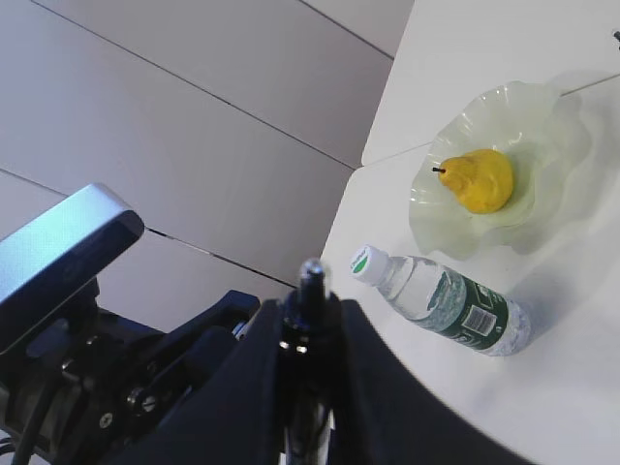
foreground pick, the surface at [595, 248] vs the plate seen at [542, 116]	the surface at [595, 248]
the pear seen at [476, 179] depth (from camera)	51.9 centimeters
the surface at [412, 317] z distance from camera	42.1 centimeters
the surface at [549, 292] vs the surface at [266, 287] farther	the surface at [266, 287]
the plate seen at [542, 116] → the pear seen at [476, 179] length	9.7 centimeters
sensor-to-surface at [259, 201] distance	137.6 centimeters
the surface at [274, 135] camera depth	141.7 centimeters
